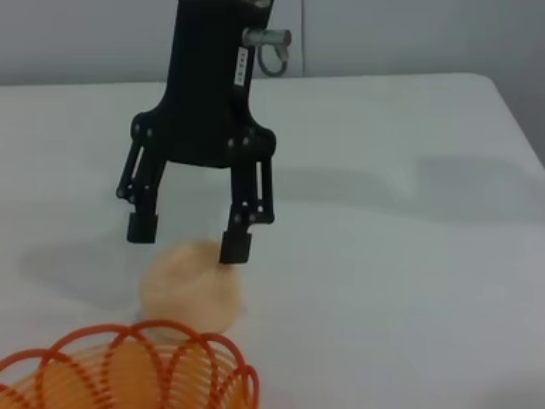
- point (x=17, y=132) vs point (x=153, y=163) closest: point (x=153, y=163)
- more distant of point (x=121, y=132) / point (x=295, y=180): point (x=121, y=132)
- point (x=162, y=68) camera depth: 896 millimeters
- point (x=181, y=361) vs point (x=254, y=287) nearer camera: point (x=181, y=361)
